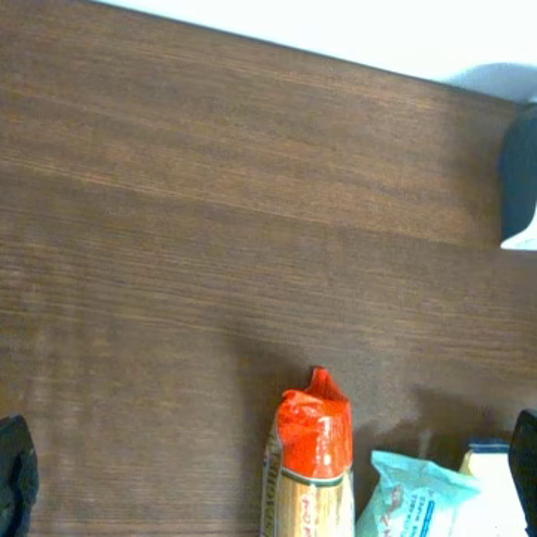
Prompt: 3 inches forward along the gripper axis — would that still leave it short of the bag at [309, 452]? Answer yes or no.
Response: yes

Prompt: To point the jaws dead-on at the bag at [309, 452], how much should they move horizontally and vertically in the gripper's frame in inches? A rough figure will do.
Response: right: 1 inch; down: 7 inches

